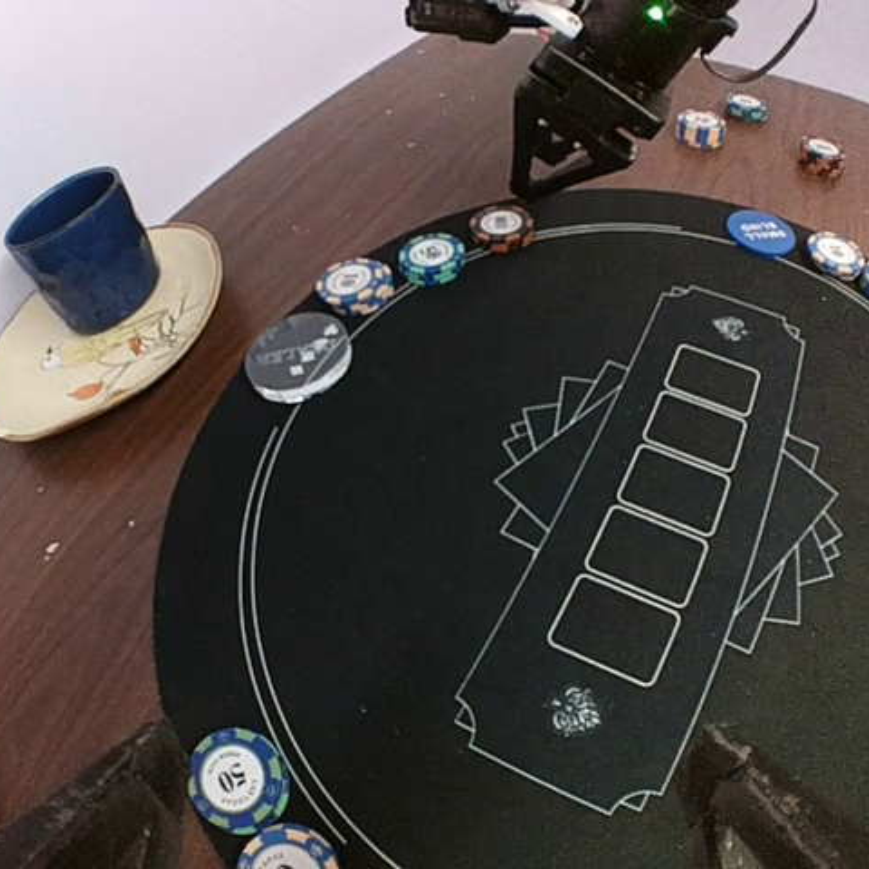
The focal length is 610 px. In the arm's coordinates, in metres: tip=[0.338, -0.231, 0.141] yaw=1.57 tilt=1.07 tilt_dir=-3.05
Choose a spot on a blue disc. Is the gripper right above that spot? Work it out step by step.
Blue disc: at (763, 234)
Going straight down, the gripper lands at: (491, 809)
Offset right in the image ≈ 0.198 m
Offset up in the image ≈ 0.306 m
Image right, in the arm's axes = (cos(yaw), sin(yaw)) = (cos(1.57), sin(1.57)) = (0.001, 1.000)
Image up, in the arm's axes = (-sin(yaw), cos(yaw)) = (-1.000, 0.001)
Move = offset right × image right + offset up × image up = 0.198 × (0.001, 1.000) + 0.306 × (-1.000, 0.001) = (-0.306, 0.198) m
Goal = tip + move = (0.338, -0.231) + (-0.306, 0.198) = (0.032, -0.033) m
Distance to move = √((-0.306)² + 0.198²) = 0.364 m
Lined up (within 0.02 m)? 0.364 ≥ 0.02, so no
